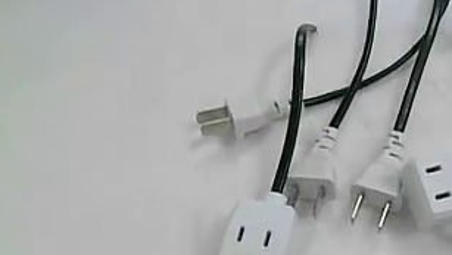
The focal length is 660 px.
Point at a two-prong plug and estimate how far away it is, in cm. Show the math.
Position in the image: (376, 190)
Edges: (360, 179), (399, 181)
Apparent span = sqrt((399 - 360)^2 + (181 - 179)^2) = 39 px
Real span: about 1.8 cm
Depth = focal length * real span / apparent span = 660 * 1.8 / 39 = 30.5 cm
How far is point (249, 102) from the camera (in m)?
0.332
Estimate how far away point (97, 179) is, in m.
0.329
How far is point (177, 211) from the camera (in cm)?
31.2
